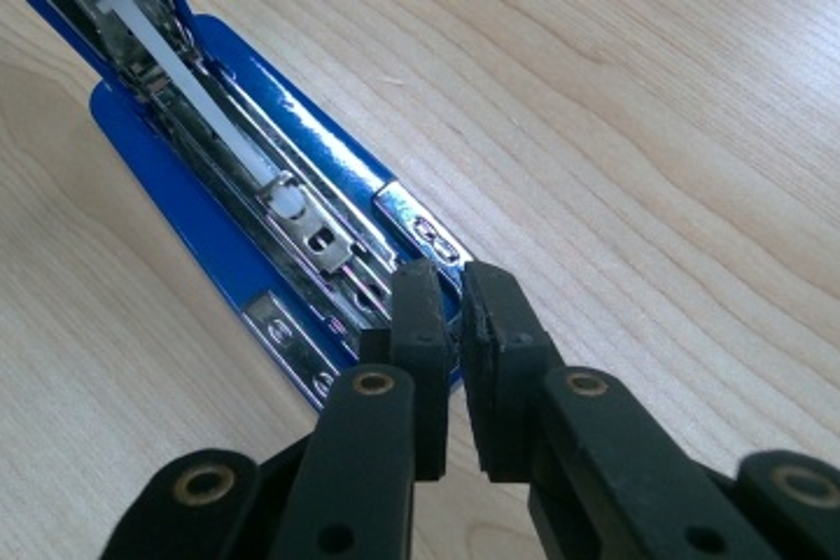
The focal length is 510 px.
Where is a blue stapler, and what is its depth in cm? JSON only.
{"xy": [297, 218], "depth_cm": 11.7}
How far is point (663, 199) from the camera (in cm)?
14.6
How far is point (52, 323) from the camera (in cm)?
14.3
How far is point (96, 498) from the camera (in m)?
0.13
